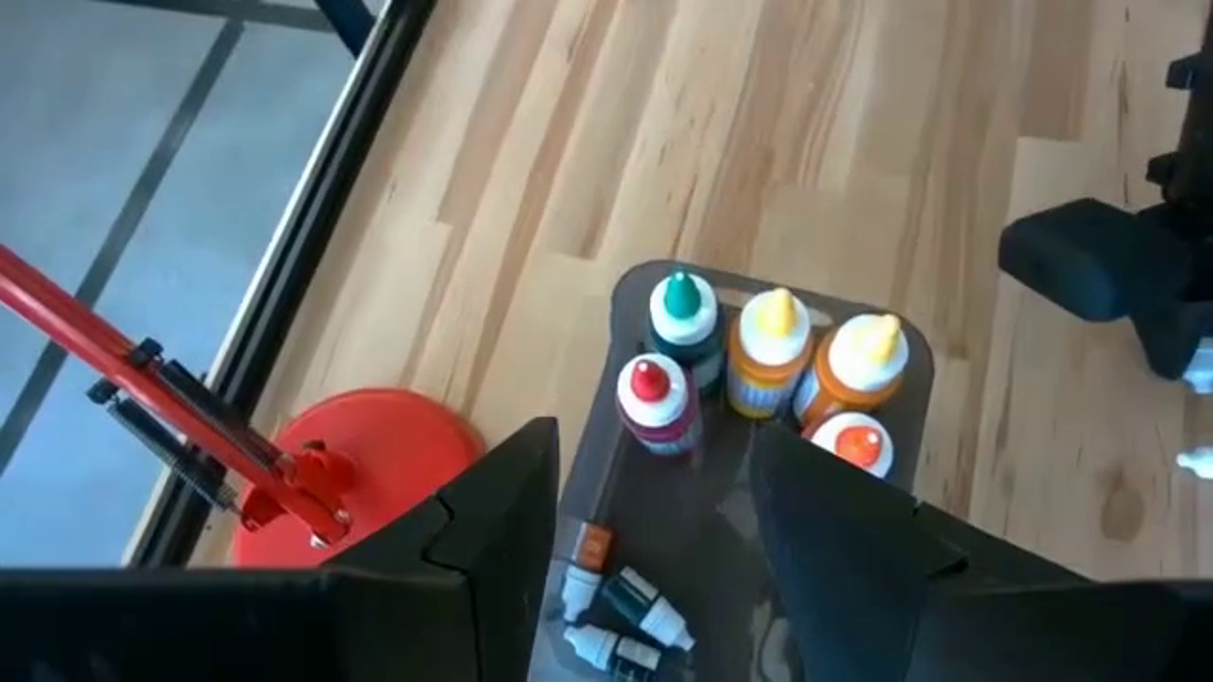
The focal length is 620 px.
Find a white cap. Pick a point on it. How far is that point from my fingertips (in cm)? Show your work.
Where the fingertips would meet: at (667, 454), depth ≈ 11.0 cm
White cap: at (658, 413), depth ≈ 24.4 cm
Forward = object depth - fingertip depth = 24.4 - 11.0 = 13.4 cm
Right of the fingertips ≈ 0.9 cm
Down from the fingertips ≈ 0.8 cm
Distance = √(forward² + right² + down²) = √(13.4² + 0.9² + 0.8²) = 13.5 cm
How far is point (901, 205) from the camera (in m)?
0.354
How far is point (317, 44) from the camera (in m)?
1.649
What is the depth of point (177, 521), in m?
0.350
